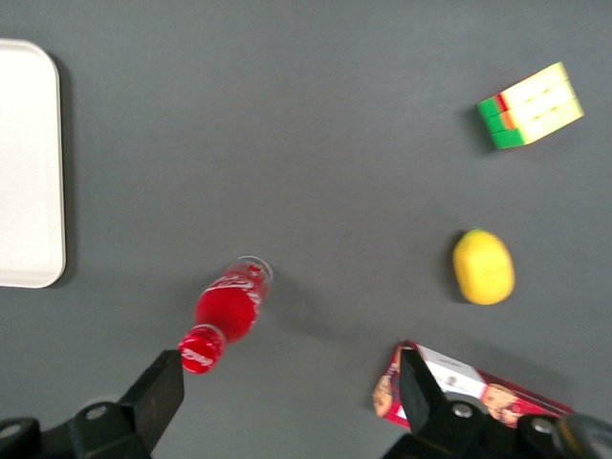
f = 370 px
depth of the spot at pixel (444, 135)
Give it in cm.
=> 40.5 centimetres
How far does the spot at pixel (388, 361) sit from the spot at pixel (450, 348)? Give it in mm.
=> 76 millimetres
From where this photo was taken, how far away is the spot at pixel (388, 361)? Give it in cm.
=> 44.4 centimetres
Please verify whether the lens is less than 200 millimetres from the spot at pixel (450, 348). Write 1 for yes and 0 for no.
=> 0
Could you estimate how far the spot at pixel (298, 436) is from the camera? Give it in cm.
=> 45.8 centimetres
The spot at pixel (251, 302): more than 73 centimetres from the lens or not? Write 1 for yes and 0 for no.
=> 0
